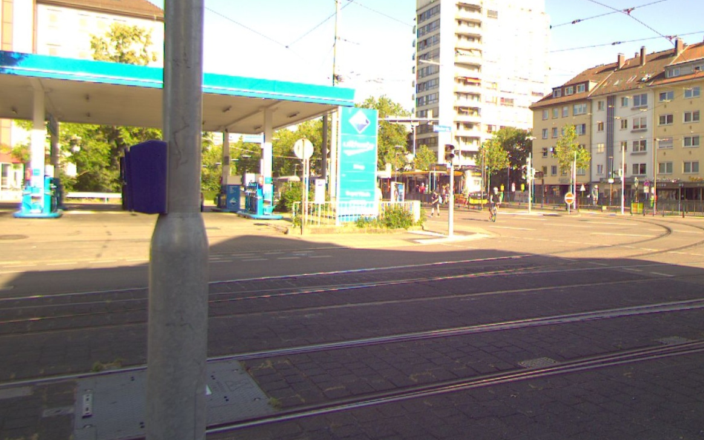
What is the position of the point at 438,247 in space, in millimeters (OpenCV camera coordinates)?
(2058, 617, 13982)

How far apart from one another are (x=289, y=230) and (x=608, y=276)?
35.1 feet

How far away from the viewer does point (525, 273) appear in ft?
30.2

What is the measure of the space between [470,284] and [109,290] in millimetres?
4661

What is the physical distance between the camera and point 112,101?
91.2 feet

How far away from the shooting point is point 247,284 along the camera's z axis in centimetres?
844

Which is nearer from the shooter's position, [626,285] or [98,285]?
[626,285]

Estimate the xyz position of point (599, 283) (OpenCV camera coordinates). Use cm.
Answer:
(350, 88, 810)

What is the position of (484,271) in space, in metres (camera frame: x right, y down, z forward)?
(2.15, 0.81, 9.47)

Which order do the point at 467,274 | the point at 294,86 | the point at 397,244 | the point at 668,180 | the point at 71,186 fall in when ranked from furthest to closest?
the point at 668,180
the point at 71,186
the point at 294,86
the point at 397,244
the point at 467,274

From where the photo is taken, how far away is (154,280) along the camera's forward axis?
29.2 ft

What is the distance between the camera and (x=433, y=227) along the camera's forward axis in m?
20.0

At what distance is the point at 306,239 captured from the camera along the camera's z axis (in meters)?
16.2

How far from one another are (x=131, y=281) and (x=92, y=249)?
625 cm

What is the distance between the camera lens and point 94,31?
58819 mm

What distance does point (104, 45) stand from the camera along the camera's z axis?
54.0 meters

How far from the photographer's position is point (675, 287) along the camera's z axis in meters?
7.73

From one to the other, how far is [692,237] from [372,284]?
12.3 metres

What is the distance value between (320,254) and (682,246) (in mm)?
8496

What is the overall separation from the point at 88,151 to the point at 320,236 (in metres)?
36.8

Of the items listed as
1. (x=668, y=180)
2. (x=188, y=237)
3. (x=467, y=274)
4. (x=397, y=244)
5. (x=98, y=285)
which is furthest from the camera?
(x=668, y=180)
